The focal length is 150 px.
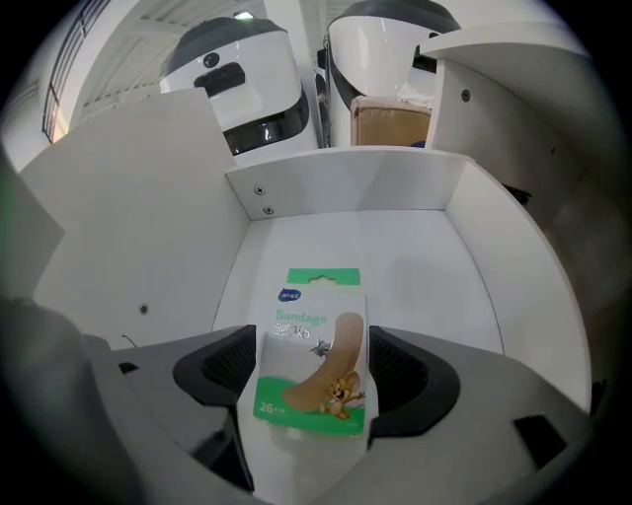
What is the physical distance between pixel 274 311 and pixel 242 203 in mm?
151

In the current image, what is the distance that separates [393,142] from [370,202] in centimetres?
15.5

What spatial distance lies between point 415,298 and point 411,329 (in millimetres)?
28

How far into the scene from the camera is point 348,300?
105 mm

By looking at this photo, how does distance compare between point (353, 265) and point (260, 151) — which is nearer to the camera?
point (353, 265)

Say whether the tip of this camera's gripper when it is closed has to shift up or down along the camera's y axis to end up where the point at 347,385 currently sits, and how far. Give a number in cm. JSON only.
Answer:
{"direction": "down", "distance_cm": 2.6}

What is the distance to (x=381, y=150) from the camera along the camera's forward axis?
125 millimetres

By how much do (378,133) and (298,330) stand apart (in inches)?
12.11

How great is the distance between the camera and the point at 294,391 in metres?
0.073

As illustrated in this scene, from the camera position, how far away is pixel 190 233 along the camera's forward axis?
0.110 metres

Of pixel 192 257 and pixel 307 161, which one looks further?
pixel 307 161

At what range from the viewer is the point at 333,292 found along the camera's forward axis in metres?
0.111

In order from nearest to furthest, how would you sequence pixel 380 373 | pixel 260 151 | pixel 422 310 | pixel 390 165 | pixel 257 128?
pixel 380 373, pixel 422 310, pixel 390 165, pixel 257 128, pixel 260 151

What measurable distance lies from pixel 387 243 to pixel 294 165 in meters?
0.128

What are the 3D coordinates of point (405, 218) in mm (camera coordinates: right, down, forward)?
(111, -44, 168)

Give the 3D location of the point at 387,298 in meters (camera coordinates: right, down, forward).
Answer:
(0.062, 0.039, 0.120)

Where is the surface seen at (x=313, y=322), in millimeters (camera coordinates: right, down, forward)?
(-2, 47, 98)

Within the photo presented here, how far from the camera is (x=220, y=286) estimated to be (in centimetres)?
14.5

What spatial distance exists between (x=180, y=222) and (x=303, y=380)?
0.151m

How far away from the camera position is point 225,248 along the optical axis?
0.517ft

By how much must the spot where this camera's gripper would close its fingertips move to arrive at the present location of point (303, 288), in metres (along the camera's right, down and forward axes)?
(-0.003, -0.026, 0.009)

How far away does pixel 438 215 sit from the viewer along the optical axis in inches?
6.45

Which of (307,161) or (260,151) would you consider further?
(260,151)

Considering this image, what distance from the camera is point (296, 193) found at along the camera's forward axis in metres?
0.170

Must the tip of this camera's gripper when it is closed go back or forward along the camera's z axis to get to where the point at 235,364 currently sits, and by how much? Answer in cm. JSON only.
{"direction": "back", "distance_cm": 4.9}

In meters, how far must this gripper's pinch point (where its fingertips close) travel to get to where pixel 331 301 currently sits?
0.026

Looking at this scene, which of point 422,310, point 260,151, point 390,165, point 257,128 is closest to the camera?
point 422,310
